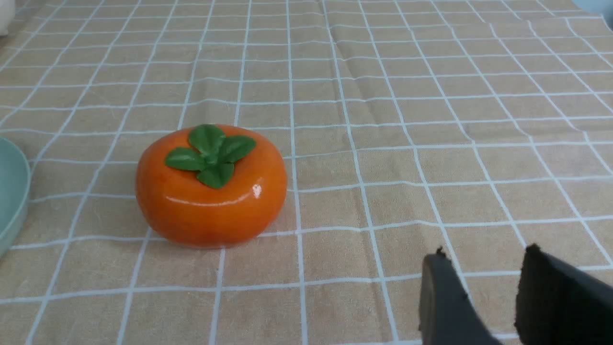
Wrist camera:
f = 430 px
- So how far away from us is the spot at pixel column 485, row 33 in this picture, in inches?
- Around 19.8 inches.
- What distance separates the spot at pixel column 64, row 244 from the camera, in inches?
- Around 10.8 inches.
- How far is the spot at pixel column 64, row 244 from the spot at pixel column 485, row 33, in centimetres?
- Around 46.9 centimetres.
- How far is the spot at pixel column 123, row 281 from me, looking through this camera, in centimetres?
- Around 25.5 centimetres.
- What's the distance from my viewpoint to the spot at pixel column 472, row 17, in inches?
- Around 21.1 inches.
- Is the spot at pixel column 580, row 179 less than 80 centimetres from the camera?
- Yes.
